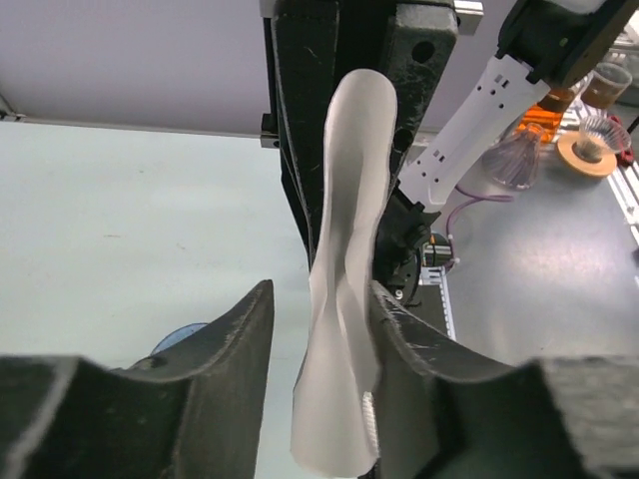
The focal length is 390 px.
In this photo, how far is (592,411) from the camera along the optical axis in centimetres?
3.2

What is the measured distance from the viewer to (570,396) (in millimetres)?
33

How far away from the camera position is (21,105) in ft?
2.59

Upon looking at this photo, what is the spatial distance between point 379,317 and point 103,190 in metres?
0.70

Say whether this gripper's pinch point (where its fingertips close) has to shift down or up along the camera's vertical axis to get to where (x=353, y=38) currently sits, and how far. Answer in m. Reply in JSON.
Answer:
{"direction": "up", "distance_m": 0.094}

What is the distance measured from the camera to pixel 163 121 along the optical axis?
2.694 ft

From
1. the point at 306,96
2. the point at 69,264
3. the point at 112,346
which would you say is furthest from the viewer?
the point at 69,264

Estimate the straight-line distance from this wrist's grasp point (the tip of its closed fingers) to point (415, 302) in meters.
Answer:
0.48

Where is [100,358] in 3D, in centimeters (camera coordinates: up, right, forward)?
(-15.7, -30.0, 52.1)

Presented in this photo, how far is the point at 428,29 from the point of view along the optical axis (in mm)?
130

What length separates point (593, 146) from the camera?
780mm

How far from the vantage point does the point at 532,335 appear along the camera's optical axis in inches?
23.25

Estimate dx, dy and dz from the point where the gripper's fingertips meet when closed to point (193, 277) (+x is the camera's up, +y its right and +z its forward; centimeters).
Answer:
(-3.7, -19.7, 44.7)

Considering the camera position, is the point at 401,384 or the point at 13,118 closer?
the point at 401,384

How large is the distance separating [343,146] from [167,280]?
1.727 ft

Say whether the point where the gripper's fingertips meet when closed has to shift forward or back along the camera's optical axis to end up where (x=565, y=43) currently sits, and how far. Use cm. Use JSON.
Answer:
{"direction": "forward", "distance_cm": 22.8}

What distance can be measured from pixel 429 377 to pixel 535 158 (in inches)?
32.00

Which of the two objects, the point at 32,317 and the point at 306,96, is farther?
the point at 32,317

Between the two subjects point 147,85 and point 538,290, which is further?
point 147,85

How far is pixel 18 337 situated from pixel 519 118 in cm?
71.4

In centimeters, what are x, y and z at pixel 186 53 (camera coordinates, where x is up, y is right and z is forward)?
(34.0, -24.6, 69.6)

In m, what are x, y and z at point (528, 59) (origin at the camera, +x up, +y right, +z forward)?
(0.193, 0.217, 0.407)

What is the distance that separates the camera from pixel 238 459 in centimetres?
8.4

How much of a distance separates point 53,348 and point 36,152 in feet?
1.29

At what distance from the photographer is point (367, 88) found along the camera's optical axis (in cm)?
12.9

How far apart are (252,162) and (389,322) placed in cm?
67.6

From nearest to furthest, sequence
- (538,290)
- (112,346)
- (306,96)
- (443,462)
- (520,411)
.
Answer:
(520,411)
(443,462)
(306,96)
(112,346)
(538,290)
